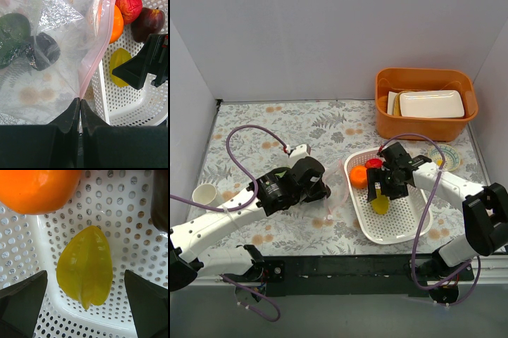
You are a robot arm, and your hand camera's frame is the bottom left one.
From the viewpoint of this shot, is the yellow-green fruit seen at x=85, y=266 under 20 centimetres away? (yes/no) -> yes
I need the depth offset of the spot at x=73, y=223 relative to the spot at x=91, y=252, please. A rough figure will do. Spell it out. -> four centimetres
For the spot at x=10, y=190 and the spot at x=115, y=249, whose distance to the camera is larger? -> the spot at x=115, y=249
